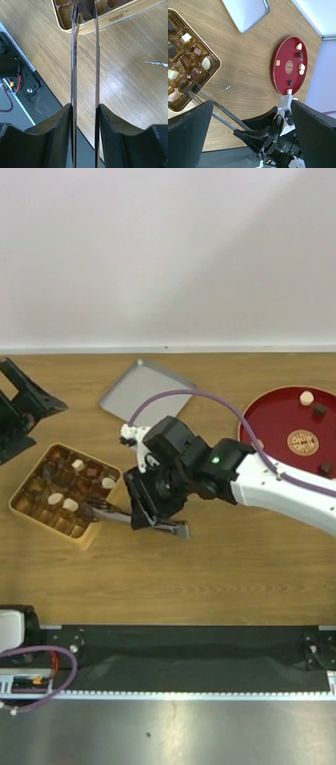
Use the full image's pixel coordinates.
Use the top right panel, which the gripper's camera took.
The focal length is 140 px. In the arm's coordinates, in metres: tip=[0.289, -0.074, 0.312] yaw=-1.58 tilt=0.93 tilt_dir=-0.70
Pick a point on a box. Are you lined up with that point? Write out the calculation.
Box: at (211, 75)
Going straight down, the gripper lands at: (181, 75)
Offset right in the picture ≈ 0.070 m
Offset up in the picture ≈ -0.005 m
Picture right, in the arm's axes = (cos(yaw), sin(yaw)) = (cos(-1.58), sin(-1.58)) = (-0.009, -1.000)
Picture up, in the arm's axes = (-sin(yaw), cos(yaw)) = (1.000, -0.009)
Move = offset right × picture right + offset up × picture up = 0.070 × (-0.009, -1.000) + (-0.005) × (1.000, -0.009) = (-0.006, -0.070) m
Goal = tip + move = (0.289, -0.074) + (-0.006, -0.070) = (0.283, -0.144) m
Distance to move = √((-0.006)² + (-0.070)²) = 0.070 m
Lined up (within 0.02 m)? 0.070 ≥ 0.02, so no
